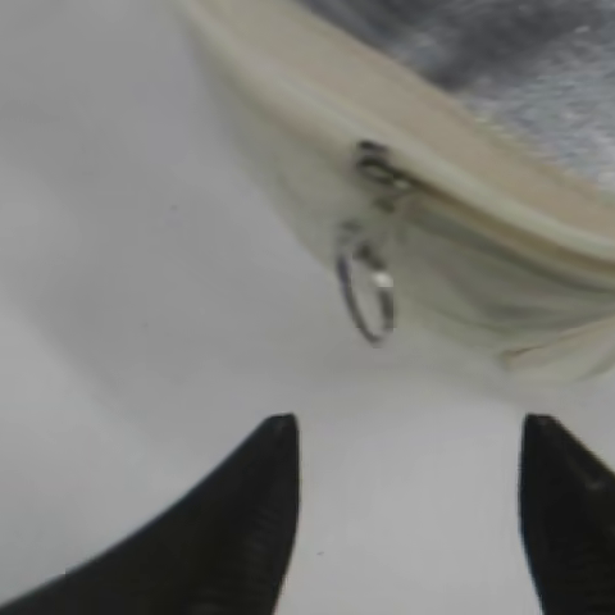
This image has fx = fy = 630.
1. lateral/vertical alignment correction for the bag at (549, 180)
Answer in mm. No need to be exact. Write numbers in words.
Twenty-four millimetres right; fifty-four millimetres up.
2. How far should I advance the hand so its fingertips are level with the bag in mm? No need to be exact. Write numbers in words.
Eight millimetres.
